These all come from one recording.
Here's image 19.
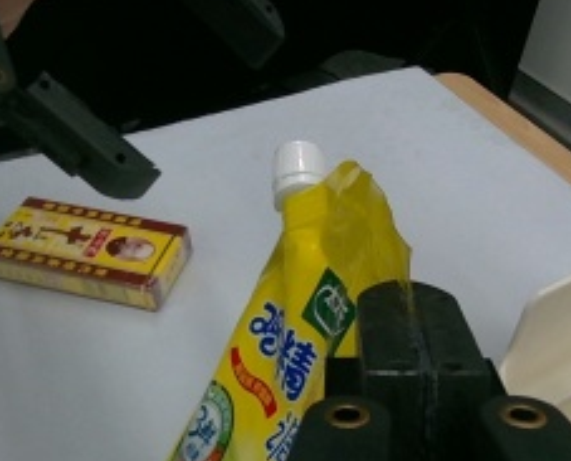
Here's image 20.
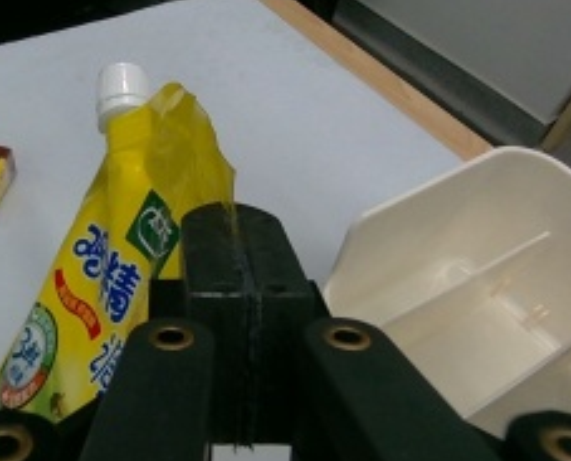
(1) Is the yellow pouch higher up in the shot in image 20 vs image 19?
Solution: yes
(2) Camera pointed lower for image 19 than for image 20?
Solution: no
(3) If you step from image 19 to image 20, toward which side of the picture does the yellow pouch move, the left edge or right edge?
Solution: left edge
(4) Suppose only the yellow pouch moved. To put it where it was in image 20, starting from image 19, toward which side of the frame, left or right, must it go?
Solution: left
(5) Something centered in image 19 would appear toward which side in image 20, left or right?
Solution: left
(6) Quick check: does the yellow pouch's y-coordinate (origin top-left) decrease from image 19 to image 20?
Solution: yes
